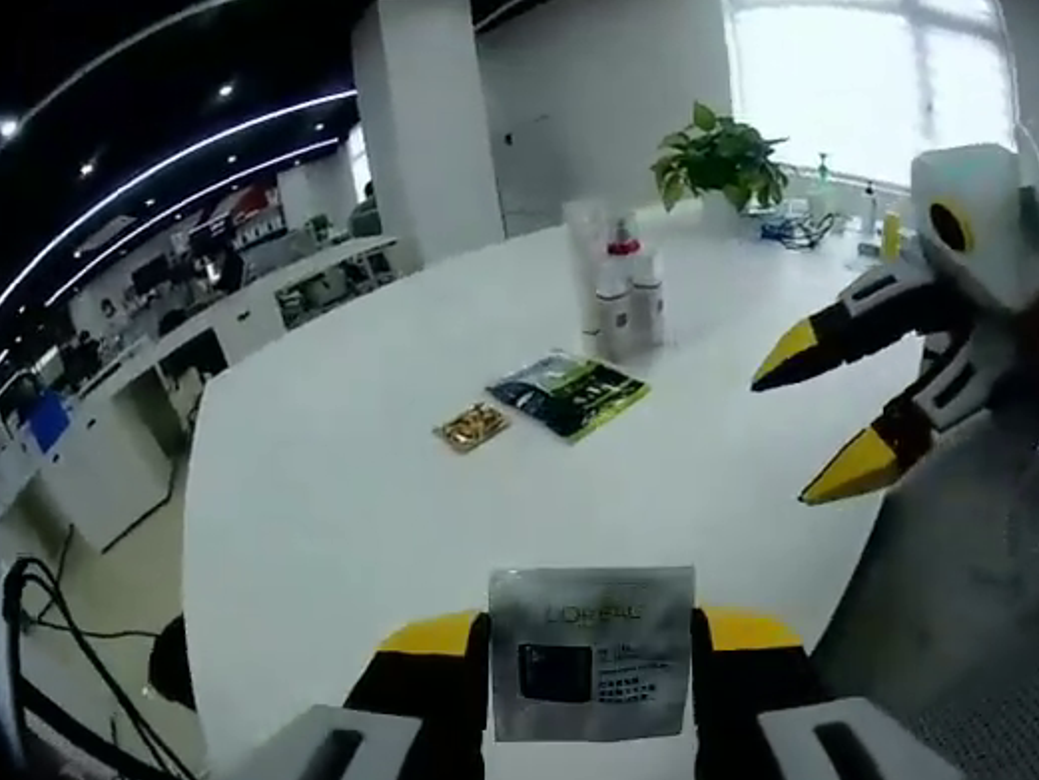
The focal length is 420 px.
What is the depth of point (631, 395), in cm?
41.8
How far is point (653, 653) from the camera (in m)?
0.092
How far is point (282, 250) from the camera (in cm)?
309.5
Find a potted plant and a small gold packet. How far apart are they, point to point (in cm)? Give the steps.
Potted plant: at (720, 154), depth ≈ 86.8 cm
Small gold packet: at (481, 419), depth ≈ 41.6 cm
Offset across the image ≈ 80.5 cm
Depth offset = 86.8 - 41.6 = 45.2 cm
Distance = √(offset across the image² + depth offset²) = √(80.5² + 45.2²) = 92.3 cm
